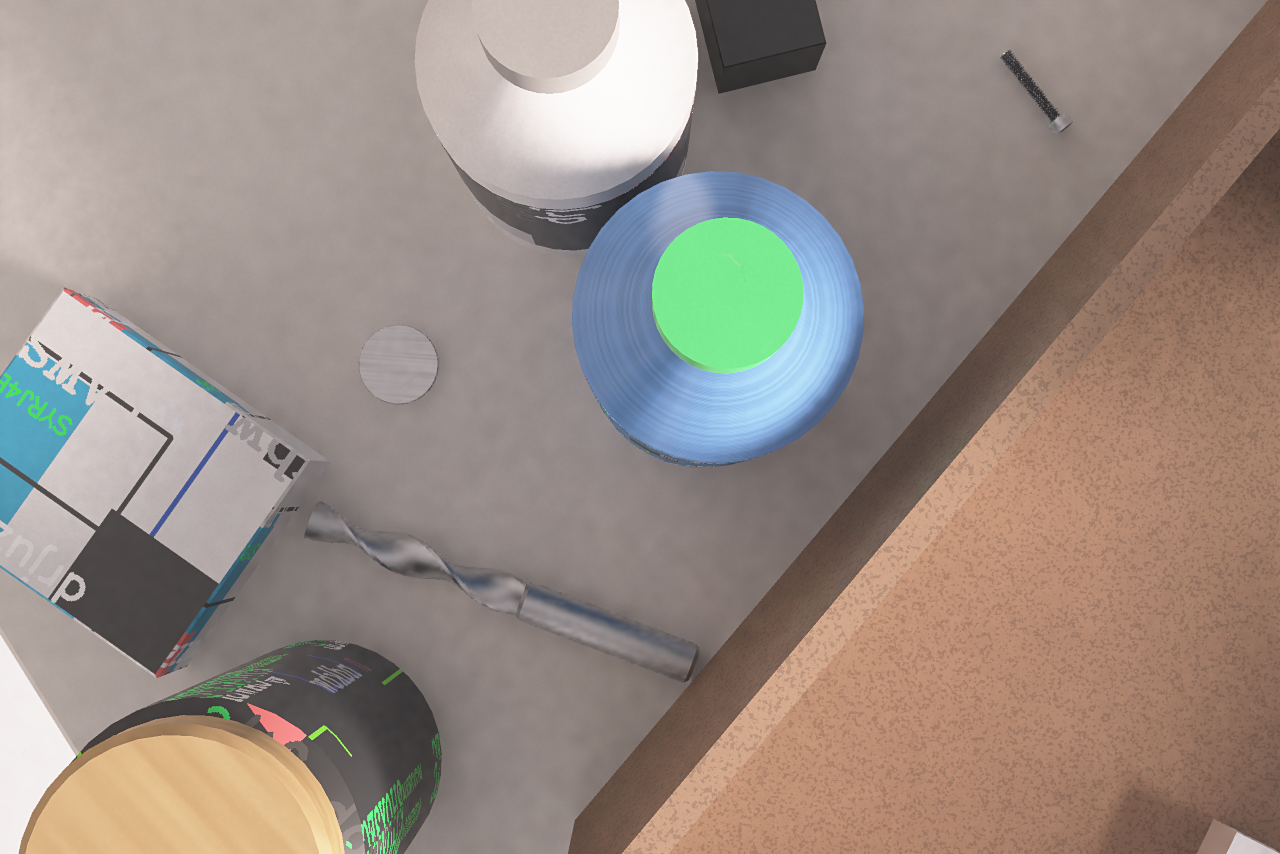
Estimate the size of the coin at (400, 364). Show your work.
True span: about 2.2 cm
Edge pixels: (359, 364), (438, 364)
Span in pixels = 438 - 359 = 79 px
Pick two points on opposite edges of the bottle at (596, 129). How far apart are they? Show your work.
True span: about 5.9 cm
Edge pixels: (433, 129), (690, 129)
Span in pixels = 690 - 433 = 257 px
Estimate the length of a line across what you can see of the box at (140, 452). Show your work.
True span: about 7.2 cm
Edge pixels: (41, 595), (199, 370)
Span in pixels = sqrt((199 - 41)^2 + (595 - 370)^2) = 275 px
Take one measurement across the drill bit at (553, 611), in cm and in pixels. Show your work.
True span: about 11.4 cm
Edge pixels: (310, 518), (694, 665)
Span in pixels = sqrt((694 - 310)^2 + (665 - 518)^2) = 411 px
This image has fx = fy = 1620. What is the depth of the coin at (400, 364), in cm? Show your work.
Distance = focal length * true span / span in pixels = 1620 * 2.2 / 79 = 45.1 cm
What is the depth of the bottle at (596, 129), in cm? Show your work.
Distance = focal length * true span / span in pixels = 1620 * 5.9 / 257 = 37.2 cm
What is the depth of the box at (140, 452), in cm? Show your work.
Distance = focal length * true span / span in pixels = 1620 * 7.2 / 275 = 42.4 cm
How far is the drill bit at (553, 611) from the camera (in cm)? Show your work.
Distance = focal length * true span / span in pixels = 1620 * 11.4 / 411 = 44.9 cm
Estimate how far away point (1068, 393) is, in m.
0.46
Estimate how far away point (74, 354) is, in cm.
43.1
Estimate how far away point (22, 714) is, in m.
1.35
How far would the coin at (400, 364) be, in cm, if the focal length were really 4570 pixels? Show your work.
Distance = focal length * true span / span in pixels = 4570 * 2.2 / 79 = 127.3 cm
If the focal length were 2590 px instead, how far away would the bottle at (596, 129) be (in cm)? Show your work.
Distance = focal length * true span / span in pixels = 2590 * 5.9 / 257 = 59.5 cm
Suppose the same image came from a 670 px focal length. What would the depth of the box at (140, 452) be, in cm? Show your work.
Distance = focal length * true span / span in pixels = 670 * 7.2 / 275 = 17.5 cm
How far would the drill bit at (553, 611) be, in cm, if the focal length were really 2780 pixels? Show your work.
Distance = focal length * true span / span in pixels = 2780 * 11.4 / 411 = 77.1 cm
